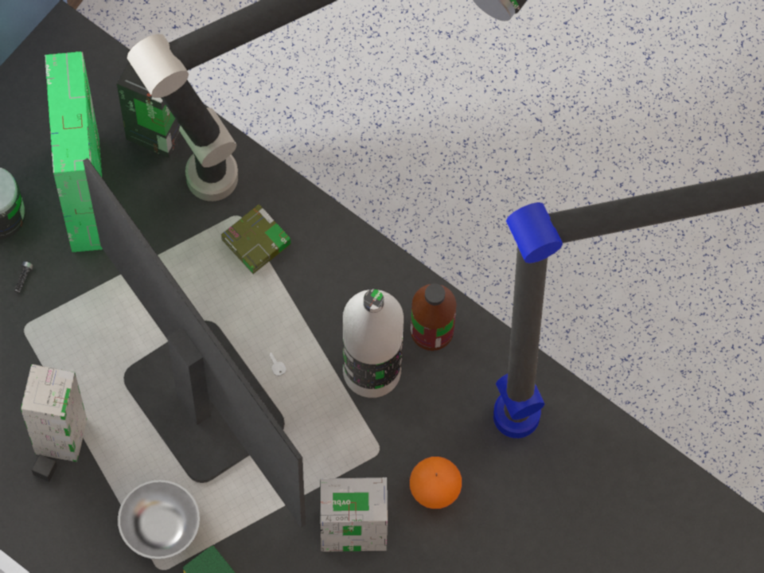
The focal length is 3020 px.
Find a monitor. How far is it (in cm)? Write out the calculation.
Pixel: (195, 372)
Endpoints: (128, 389), (217, 325)
Apparent size = sqrt((217 - 128)**2 + (389 - 325)**2) = 110 px
True size ~ 16.8 cm
Depth = focal length * true size / apparent size = 3020 * 16.8 / 110 = 461.2 cm
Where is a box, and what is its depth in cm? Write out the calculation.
Pixel: (255, 239)
Endpoints: (239, 220), (273, 258)
Apparent size = sqrt((273 - 239)**2 + (258 - 220)**2) = 51 px
True size ~ 8.1 cm
Depth = focal length * true size / apparent size = 3020 * 8.1 / 51 = 479.6 cm
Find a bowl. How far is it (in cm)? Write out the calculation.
Pixel: (158, 520)
Endpoints: (130, 547), (186, 491)
Apparent size = sqrt((186 - 130)**2 + (547 - 491)**2) = 79 px
True size ~ 11.8 cm
Depth = focal length * true size / apparent size = 3020 * 11.8 / 79 = 451.1 cm
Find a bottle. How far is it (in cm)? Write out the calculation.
Pixel: (372, 343)
Endpoints: (343, 343), (402, 343)
Apparent size = 402 - 343 = 59 px
True size ~ 8.6 cm
Depth = focal length * true size / apparent size = 3020 * 8.6 / 59 = 440.2 cm
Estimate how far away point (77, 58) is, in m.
4.431
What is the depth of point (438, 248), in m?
5.482
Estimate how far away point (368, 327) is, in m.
4.344
